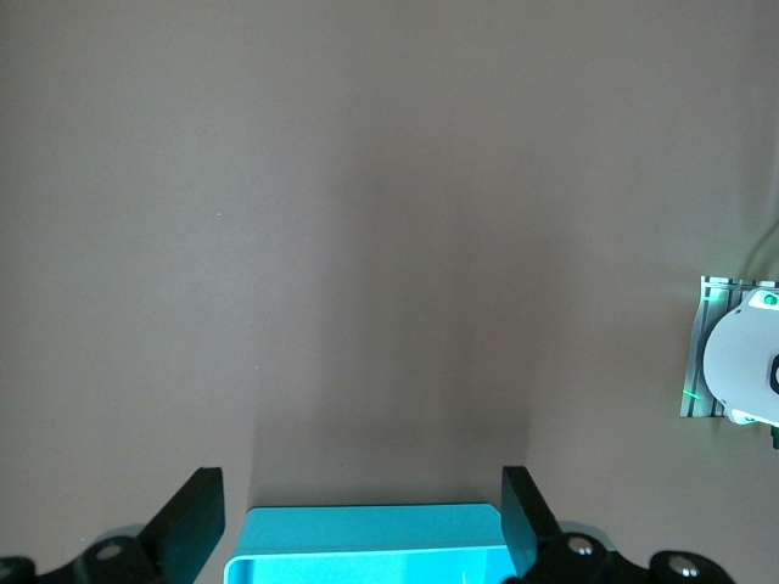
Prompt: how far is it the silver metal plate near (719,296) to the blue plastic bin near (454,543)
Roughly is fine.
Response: 0.48 m

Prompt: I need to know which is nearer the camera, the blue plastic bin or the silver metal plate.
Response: the blue plastic bin

